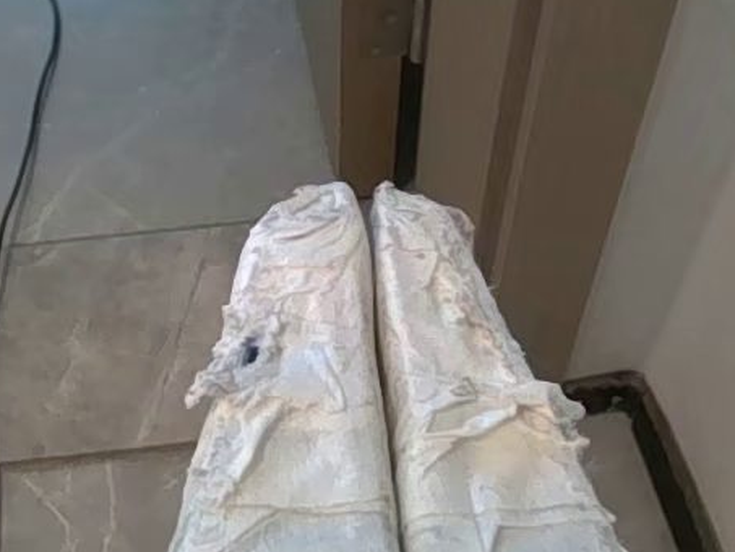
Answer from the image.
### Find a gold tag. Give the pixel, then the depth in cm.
Not in view.

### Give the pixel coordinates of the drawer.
Not visible.

### Give an estimate of the distance between the dark skirting strip at column 698, row 539 and the spot at column 7, row 439.
About 56.4 centimeters.

### Which one's further back, the spot at column 72, row 203 or the spot at column 581, row 340?
The spot at column 72, row 203.

### Please determine how far apart the spot at column 523, row 283 and the spot at column 542, row 109 are.
About 16.8 centimeters.

